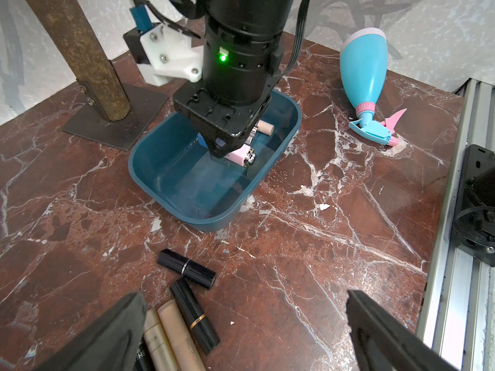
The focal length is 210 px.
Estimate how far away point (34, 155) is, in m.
0.354
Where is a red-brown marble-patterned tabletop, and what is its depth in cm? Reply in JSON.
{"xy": [301, 257], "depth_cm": 27.9}
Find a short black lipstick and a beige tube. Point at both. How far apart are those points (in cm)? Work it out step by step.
Short black lipstick: at (186, 268), depth ≈ 25.4 cm
Beige tube: at (178, 337), depth ≈ 22.1 cm
Gap across the image ≈ 5.7 cm
Depth gap = 25.4 - 22.1 = 3.3 cm
Distance = sqrt(gap across the image^2 + depth gap^2) = sqrt(5.7^2 + 3.3^2) = 6.6 cm
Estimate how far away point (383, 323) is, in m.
0.071
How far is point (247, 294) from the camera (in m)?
0.257
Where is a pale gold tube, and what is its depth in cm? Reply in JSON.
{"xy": [157, 340], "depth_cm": 21.9}
